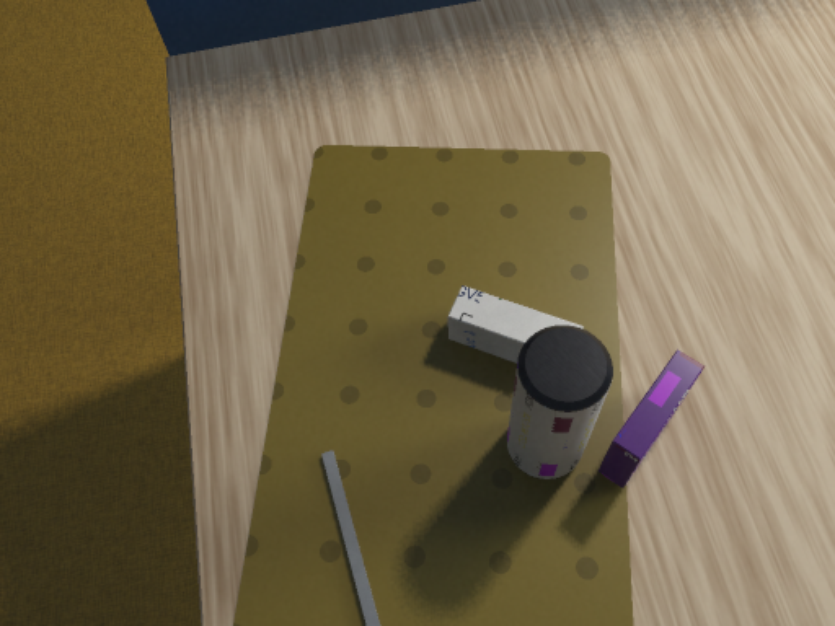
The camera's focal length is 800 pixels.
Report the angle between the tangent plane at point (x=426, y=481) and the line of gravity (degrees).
90°
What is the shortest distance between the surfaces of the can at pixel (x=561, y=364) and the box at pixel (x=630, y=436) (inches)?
0.5 inches
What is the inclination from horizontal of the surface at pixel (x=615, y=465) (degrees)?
90°
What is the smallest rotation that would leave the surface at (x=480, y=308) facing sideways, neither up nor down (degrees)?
90°
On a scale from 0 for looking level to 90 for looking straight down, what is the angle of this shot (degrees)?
61°
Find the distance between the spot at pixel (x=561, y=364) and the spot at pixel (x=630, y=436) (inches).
3.5 inches
